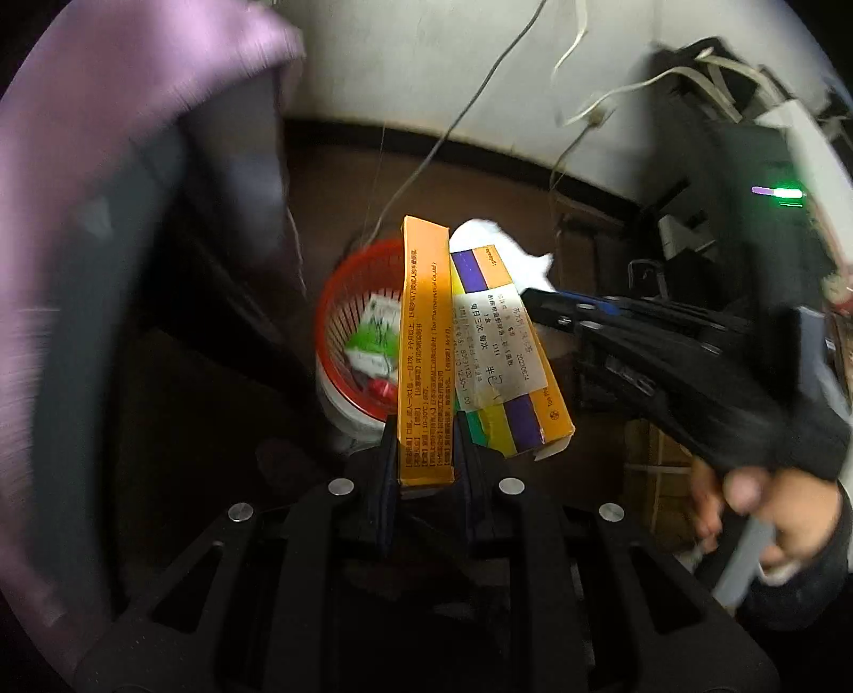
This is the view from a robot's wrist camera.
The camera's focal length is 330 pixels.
Operator: From this photo, how wide is the orange medicine box?
Robot: 0.018m
Operator: If I drew a straight line from the orange medicine box at pixel x=426, y=347 to the green-and-white wrapper at pixel x=372, y=331, how long would it be?
A: 0.581m
B: 0.344m
Robot: B
Operator: Does the orange medicine box or the green-and-white wrapper sit farther from the camera?
A: the orange medicine box
B: the green-and-white wrapper
Robot: B
